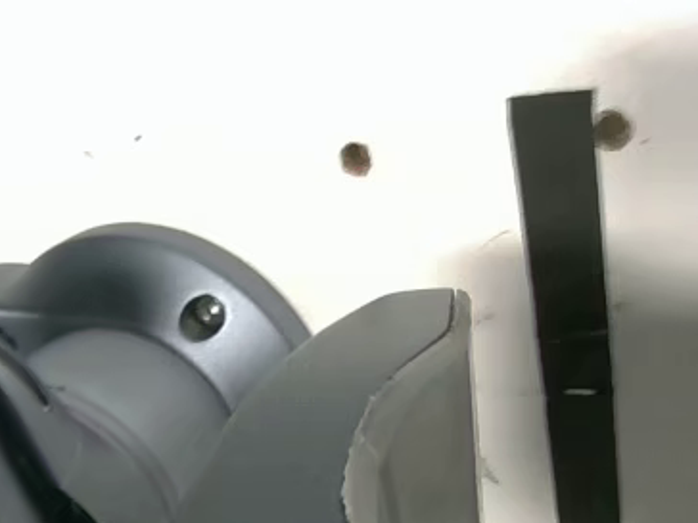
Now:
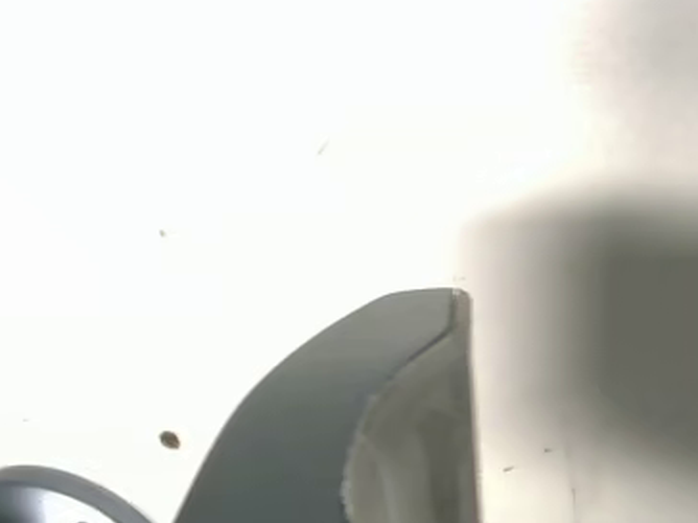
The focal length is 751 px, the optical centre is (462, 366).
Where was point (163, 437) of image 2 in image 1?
[347, 154]
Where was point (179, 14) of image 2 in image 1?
out of view
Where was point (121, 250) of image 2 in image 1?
out of view
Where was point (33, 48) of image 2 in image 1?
out of view
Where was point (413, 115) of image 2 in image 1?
out of view
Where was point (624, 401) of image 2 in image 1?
out of view
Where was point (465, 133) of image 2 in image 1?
out of view
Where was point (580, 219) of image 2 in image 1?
out of view
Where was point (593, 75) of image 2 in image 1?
out of view
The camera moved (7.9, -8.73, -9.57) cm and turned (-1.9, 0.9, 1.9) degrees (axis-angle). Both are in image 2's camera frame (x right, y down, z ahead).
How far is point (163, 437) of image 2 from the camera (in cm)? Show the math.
In image 1: (347, 154)
Lens distortion: small
Corrected for the turn = (347, 154) rotated by (1.9, -0.9, -1.9) degrees = (326, 130)
Disparity in y = 130 − 437 = -307 px
Pixels from centre = 130 − 366 = -236 px
Depth = (focal length × move down − pixels from centre × move ahead) ÷ disparity = (751 × (-8.73) − (-236) × (-9.57)) ÷ (-307) = (-6556.23 − 2258.52) ÷ (-307) = -8814.75 ÷ (-307) = 28.7 cm
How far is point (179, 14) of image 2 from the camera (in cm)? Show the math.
In image 1: out of view, so can't triangulate
Estimated depth ≈ 20.0 cm
